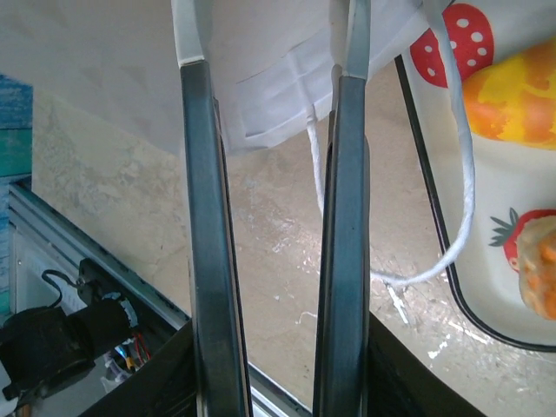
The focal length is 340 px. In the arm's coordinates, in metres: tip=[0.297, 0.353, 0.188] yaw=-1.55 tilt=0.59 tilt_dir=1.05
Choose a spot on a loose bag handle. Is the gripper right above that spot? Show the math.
Loose bag handle: at (465, 174)
Spot straight below the gripper: (283, 322)
Error right in the image ≈ 0.037 m
Error up in the image ≈ 0.027 m
Image right, in the arm's axes = (cos(yaw), sin(yaw)) = (cos(-1.55), sin(-1.55)) = (0.021, -1.000)
Image up, in the arm's axes = (-sin(yaw), cos(yaw)) = (1.000, 0.021)
Move = error right × image right + error up × image up = 0.037 × (0.021, -1.000) + 0.027 × (1.000, 0.021) = (0.028, -0.036) m
New position = tip + move = (0.297, 0.353) + (0.028, -0.036) = (0.325, 0.317) m
Length of the move = √(0.028² + (-0.036)²) = 0.046 m
Lined up (within 0.02 m)? 0.046 ≥ 0.02, so no
